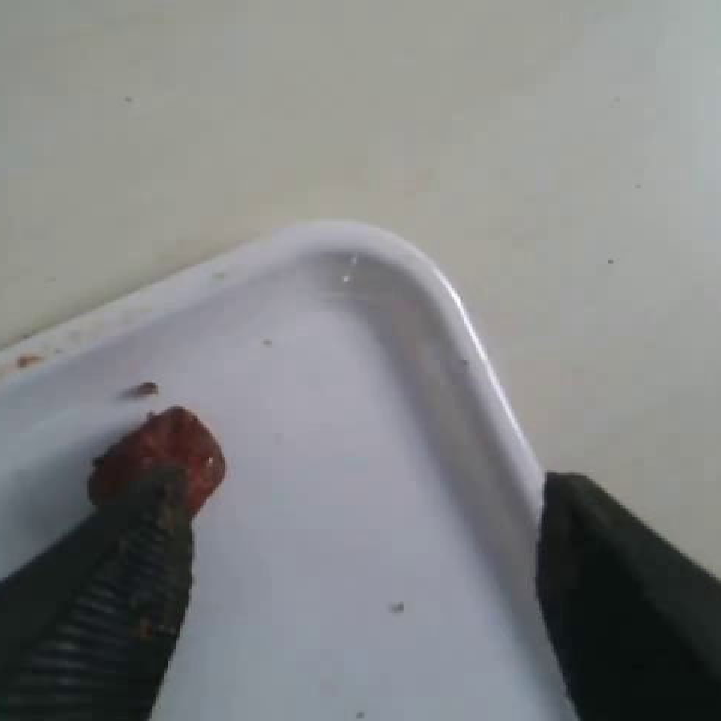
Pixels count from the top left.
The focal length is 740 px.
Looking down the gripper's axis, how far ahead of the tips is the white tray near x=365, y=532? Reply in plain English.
Only counting the approach direction, the white tray near x=365, y=532 is forward of the fingertip plane by 4cm.

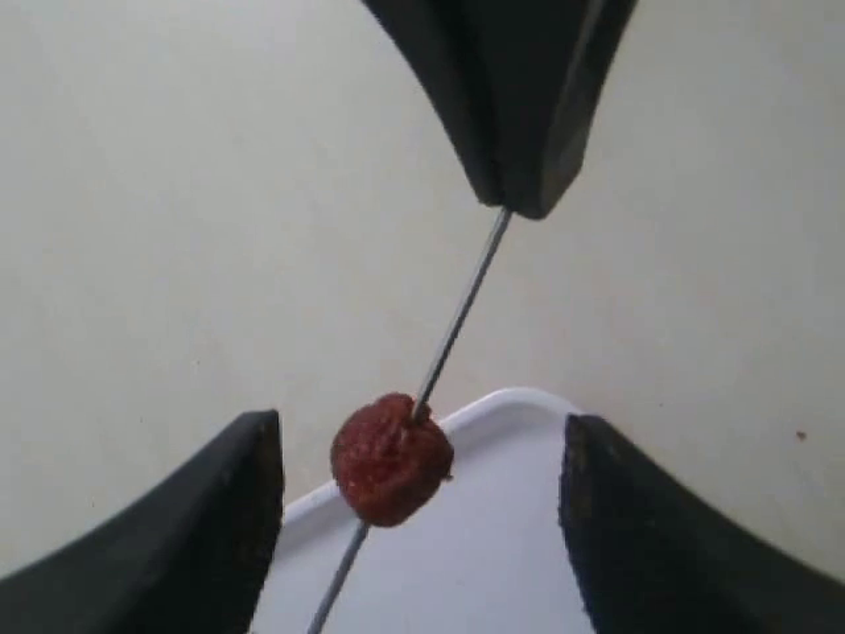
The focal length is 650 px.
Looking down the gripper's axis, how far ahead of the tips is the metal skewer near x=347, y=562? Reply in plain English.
Only counting the approach direction, the metal skewer near x=347, y=562 is forward of the fingertip plane by 12cm.

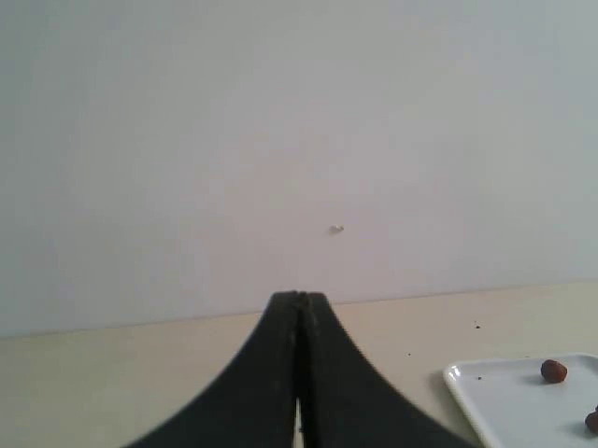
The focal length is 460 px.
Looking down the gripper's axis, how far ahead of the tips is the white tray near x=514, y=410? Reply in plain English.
Only counting the approach direction, the white tray near x=514, y=410 is forward of the fingertip plane by 26cm.

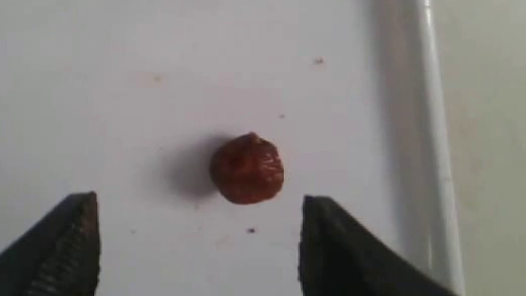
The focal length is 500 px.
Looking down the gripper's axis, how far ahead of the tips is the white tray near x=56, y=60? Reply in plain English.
Only counting the approach direction, the white tray near x=56, y=60 is forward of the fingertip plane by 6cm.

